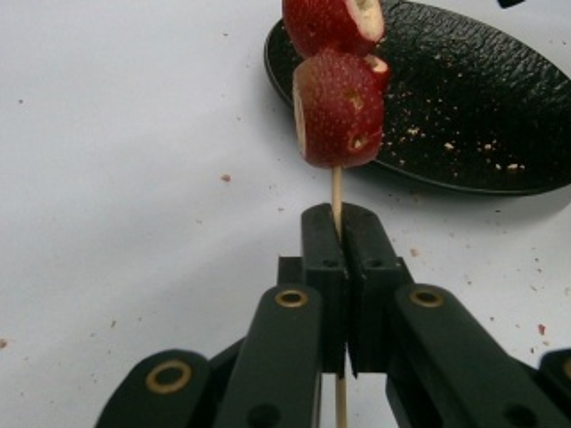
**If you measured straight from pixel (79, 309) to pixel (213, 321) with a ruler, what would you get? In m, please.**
0.048 m

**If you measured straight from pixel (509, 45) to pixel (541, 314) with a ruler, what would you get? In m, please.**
0.217 m

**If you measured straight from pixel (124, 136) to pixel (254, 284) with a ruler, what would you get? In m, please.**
0.109 m

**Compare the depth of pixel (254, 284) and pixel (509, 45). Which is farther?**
pixel (509, 45)

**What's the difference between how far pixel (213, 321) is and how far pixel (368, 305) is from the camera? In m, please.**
0.068 m

